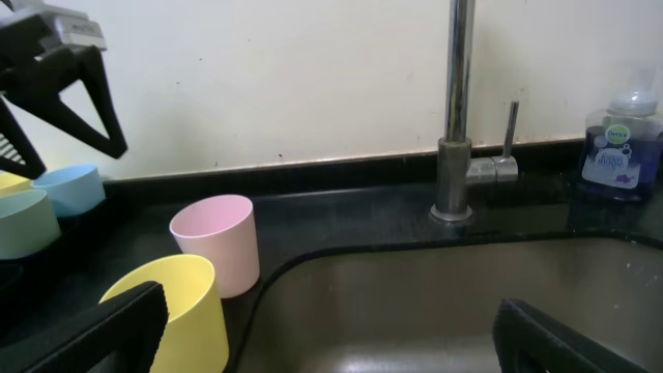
**Question:** If someone slid the faucet over to the yellow cup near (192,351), would it travel up or down in the frame?
**Answer:** down

**Question:** Keeping the faucet where it is, which way must the yellow cup be moved to reach it, right or left?
**Answer:** right

**Question:** To get the faucet over to the yellow cup, would it have to move closer to the camera or farther from the camera?
**Answer:** closer

